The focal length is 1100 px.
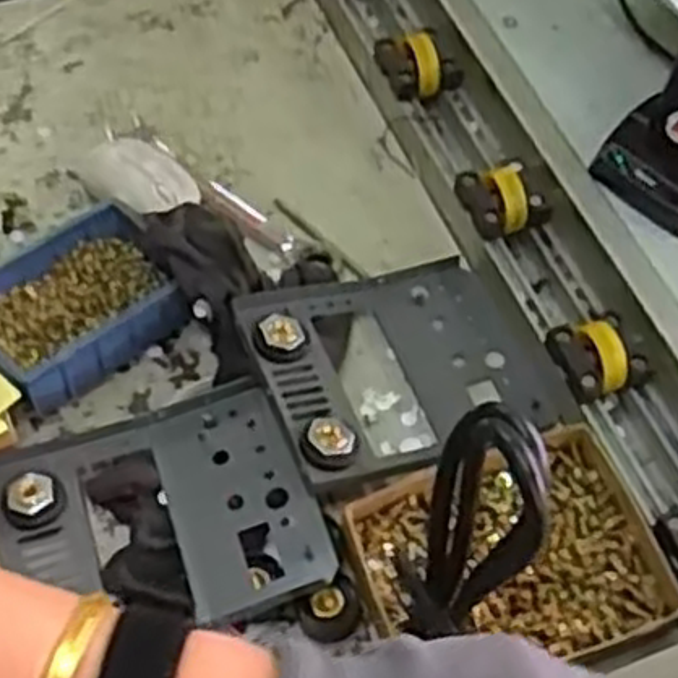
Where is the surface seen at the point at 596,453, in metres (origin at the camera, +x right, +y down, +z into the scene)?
(0.164, 0.073, 0.688)

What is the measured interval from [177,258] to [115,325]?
0.061m

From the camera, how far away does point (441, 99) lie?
0.857 m

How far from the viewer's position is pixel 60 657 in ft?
0.994

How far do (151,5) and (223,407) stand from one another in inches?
16.55

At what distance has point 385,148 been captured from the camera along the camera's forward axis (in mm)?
871

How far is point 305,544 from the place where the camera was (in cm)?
65.5

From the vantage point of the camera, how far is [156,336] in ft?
2.457

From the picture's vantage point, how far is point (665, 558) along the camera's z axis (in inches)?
25.41

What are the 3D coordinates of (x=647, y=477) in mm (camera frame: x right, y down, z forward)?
(199, 89, 695)

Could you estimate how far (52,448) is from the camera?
695 millimetres

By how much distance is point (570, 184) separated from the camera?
77.3 cm

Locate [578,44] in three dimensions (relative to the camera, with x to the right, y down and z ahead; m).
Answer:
(0.181, -0.221, 0.843)

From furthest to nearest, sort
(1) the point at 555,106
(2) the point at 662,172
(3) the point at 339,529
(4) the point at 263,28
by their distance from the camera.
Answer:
(4) the point at 263,28 → (1) the point at 555,106 → (2) the point at 662,172 → (3) the point at 339,529

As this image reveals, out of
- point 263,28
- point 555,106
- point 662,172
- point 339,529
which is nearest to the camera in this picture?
point 339,529

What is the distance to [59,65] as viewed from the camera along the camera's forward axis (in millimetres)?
915

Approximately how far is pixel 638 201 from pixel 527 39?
0.590ft

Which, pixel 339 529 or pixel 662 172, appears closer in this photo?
pixel 339 529

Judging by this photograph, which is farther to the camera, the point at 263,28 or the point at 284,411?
the point at 263,28

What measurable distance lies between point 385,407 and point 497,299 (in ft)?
0.406

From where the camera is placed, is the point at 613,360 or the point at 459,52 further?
the point at 459,52

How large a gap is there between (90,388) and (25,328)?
0.187 ft

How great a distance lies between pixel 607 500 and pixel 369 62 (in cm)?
41.7
